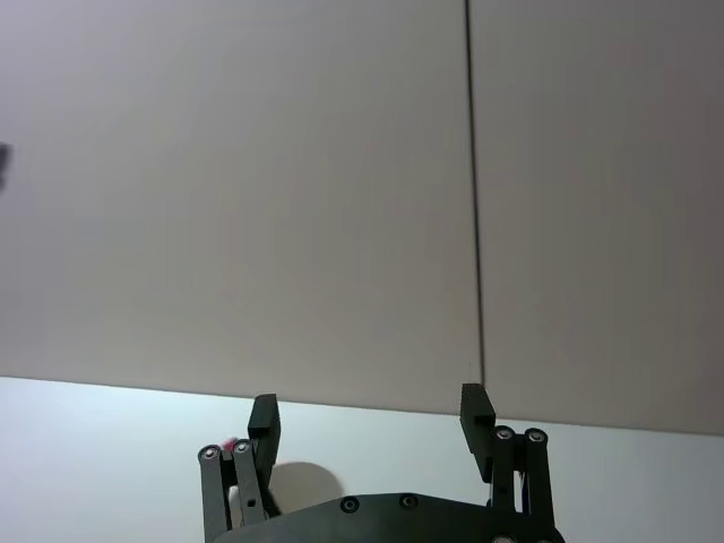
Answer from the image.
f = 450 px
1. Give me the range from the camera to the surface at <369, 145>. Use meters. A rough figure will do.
0.45 meters
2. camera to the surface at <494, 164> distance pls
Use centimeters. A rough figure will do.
42 centimeters
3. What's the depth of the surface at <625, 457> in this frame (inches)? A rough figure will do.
18 inches
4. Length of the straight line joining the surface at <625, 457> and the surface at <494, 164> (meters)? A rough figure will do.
0.32 meters
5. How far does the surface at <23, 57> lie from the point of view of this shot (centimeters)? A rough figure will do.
54 centimeters
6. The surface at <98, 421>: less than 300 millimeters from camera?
no
